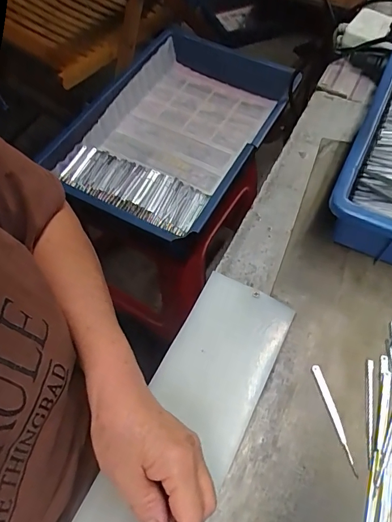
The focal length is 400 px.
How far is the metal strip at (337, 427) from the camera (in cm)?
36.0
